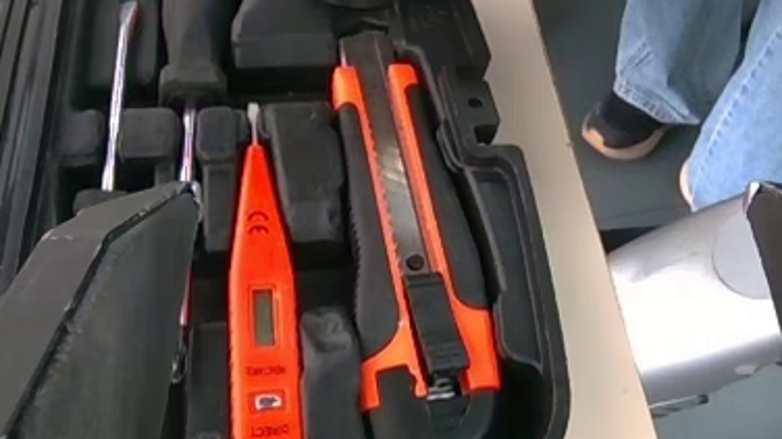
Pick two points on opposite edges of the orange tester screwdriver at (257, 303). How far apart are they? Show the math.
True span ≈ 1.7 cm
Opposite edges: (229, 305), (295, 302)
Span in pixels = sqrt((295 - 229)^2 + (305 - 302)^2) = 66 px
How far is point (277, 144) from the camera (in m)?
0.251
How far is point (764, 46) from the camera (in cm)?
85.3
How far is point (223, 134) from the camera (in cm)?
25.2
